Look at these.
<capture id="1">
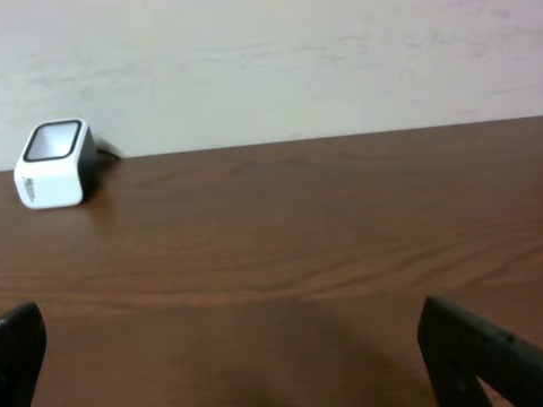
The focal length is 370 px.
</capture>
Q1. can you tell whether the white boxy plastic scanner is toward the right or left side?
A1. left

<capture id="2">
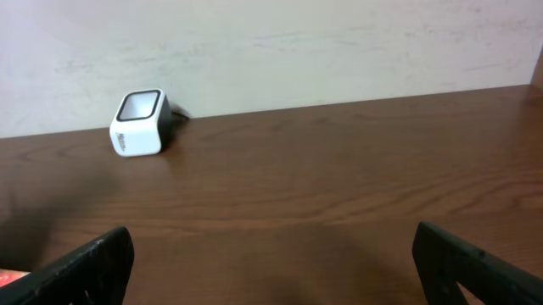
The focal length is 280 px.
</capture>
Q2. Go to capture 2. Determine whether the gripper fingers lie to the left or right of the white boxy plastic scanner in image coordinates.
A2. right

